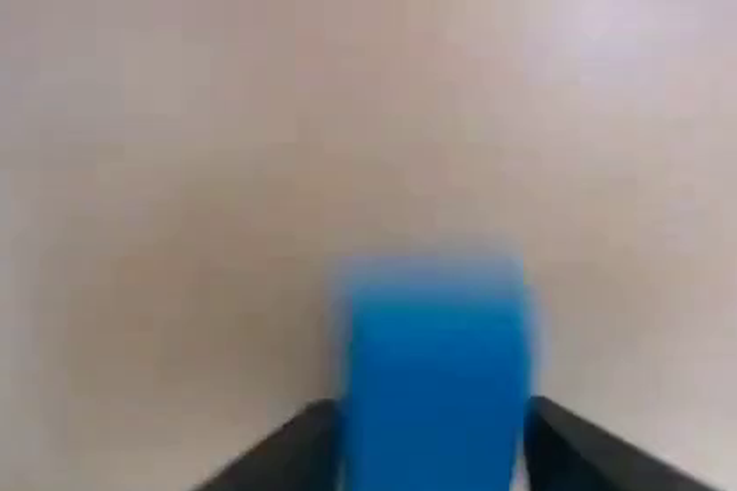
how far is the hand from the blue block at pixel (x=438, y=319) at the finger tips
about 3.3 cm
